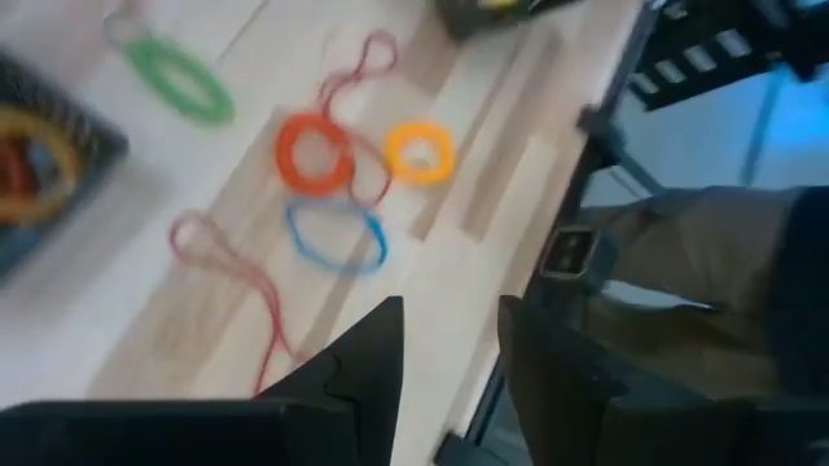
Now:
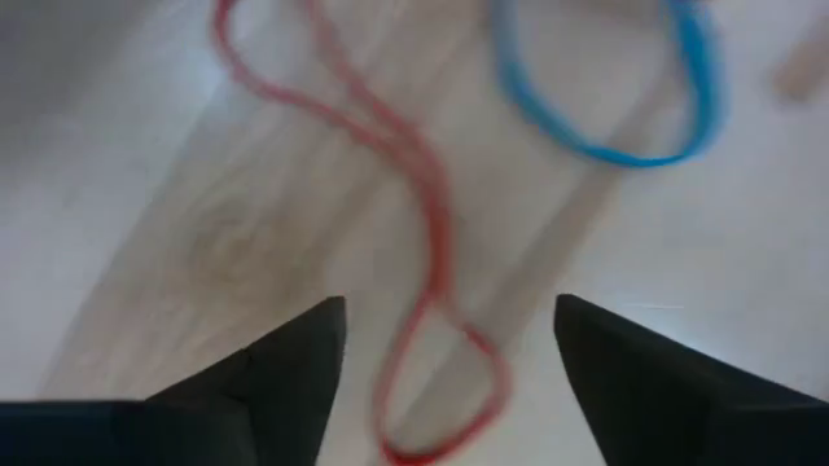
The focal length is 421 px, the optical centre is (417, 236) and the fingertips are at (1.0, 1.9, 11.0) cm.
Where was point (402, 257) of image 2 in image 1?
[260, 326]
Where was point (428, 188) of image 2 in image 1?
[269, 294]
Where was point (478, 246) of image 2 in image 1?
[295, 316]
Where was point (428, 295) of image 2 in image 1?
[274, 342]
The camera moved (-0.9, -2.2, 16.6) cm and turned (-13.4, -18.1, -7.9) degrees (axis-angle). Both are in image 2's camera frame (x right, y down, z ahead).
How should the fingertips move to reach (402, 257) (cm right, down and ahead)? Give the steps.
In image 1: (260, 326)
Lens distortion: small
Without the rotation = (260, 326) rotated by (13.4, 18.1, 7.9) degrees = (398, 211)
Shift in y = 211 − 257 = -46 px
Pixels from centre = 211 − 236 = -25 px
Depth = (focal length × move down − pixels from centre × move ahead) / shift = (421 × (-2.2) − (-25) × 16.6) / (-46) = (-926.2 − (-415)) / (-46) = -511.2 / (-46) = 11.1 cm
Right of the camera = (x − centre x) × depth / focal length = (402 − 417) × 11.1 / 421 = -0.4 cm
Down from the camera = (y − centre y) × depth / focal length = (257 − 236) × 11.1 / 421 = 0.6 cm
Offset = (right, down, depth) − fingertips = (-0.4, 0.6, 11.1) − (1.0, 1.9, 11.0) = (-1.4, -1.3, 0.1) cm
Between the fingers? maybe
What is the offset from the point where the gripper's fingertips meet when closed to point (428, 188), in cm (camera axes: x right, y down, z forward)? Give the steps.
In image 1: (269, 294)
Lens distortion: small
Without the rotation = (269, 294) rotated by (13.4, 18.1, 7.9) degrees = (408, 183)
Shift in x = 408 − 428 = -20 px
Pixels from centre = 408 − 417 = -9 px
Depth = (focal length × move right − pixels from centre × move ahead) / shift = (421 × (-0.9) − (-9) × 16.6) / (-20) = (-378.9 − (-149.4)) / (-20) = -229.5 / (-20) = 11.5 cm
Right of the camera = (x − centre x) × depth / focal length = (428 − 417) × 11.5 / 421 = 0.3 cm
Down from the camera = (y − centre y) × depth / focal length = (188 − 236) × 11.5 / 421 = -1.3 cm
Offset = (right, down, depth) − fingertips = (0.3, -1.3, 11.5) − (1.0, 1.9, 11.0) = (-0.7, -3.2, 0.5) cm
Between the fingers? no
